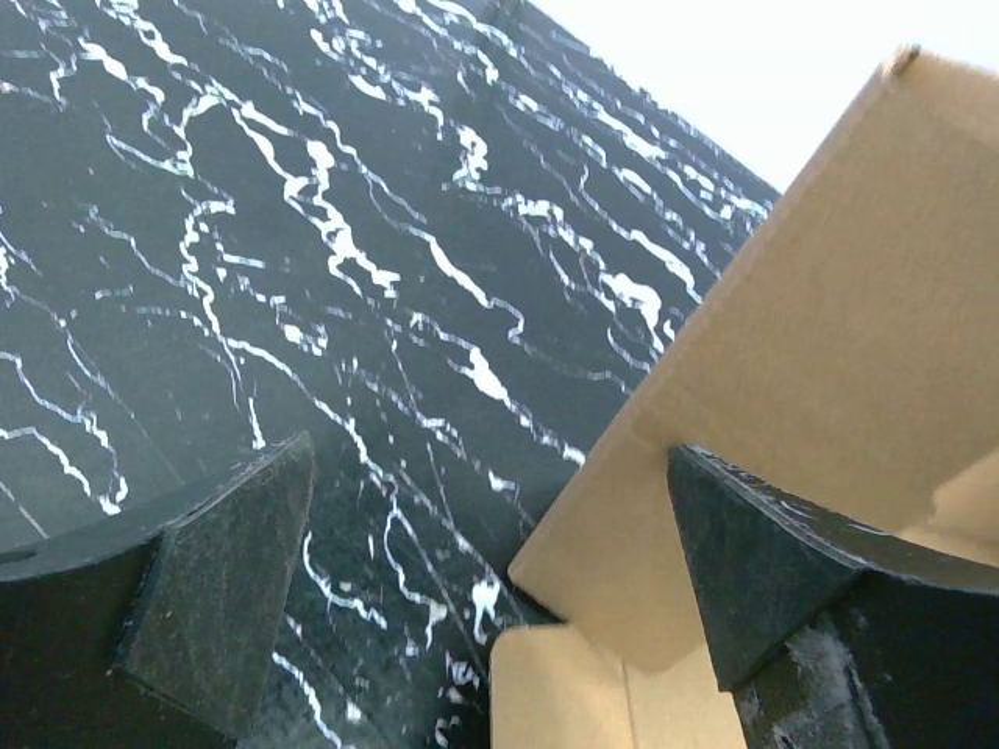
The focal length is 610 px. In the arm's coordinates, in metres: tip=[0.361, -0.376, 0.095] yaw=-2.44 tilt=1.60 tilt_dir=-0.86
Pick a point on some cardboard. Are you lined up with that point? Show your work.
Cardboard: at (834, 367)
Going straight down, the gripper lands at: (414, 587)
Gap right in the image ≈ 0.061 m
Gap up in the image ≈ 0.006 m
Image right, in the arm's axes = (cos(yaw), sin(yaw)) = (cos(-2.44), sin(-2.44)) = (-0.764, -0.645)
Image up, in the arm's axes = (-sin(yaw), cos(yaw)) = (0.645, -0.764)
Move = gap right × image right + gap up × image up = 0.061 × (-0.764, -0.645) + 0.006 × (0.645, -0.764) = (-0.043, -0.044) m
New position = tip + move = (0.361, -0.376) + (-0.043, -0.044) = (0.318, -0.420) m
Length of the move = √((-0.043)² + (-0.044)²) = 0.062 m
Lined up (within 0.02 m)? 0.062 ≥ 0.02, so no
